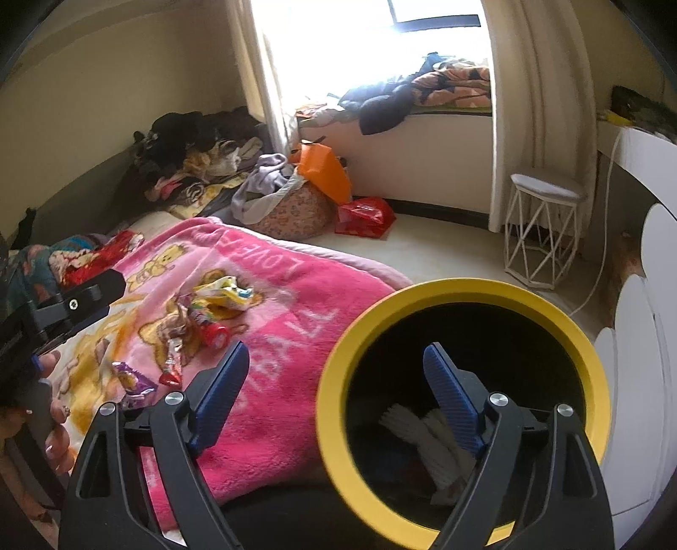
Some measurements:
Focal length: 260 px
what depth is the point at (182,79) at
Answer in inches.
It's about 64.5 in away.
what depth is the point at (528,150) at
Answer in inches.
It's about 32.0 in away.
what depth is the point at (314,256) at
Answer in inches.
It's about 17.0 in away.
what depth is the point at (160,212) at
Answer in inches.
It's about 55.7 in away.
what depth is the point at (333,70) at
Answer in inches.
It's about 66.5 in away.
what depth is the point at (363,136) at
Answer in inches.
It's about 56.7 in away.
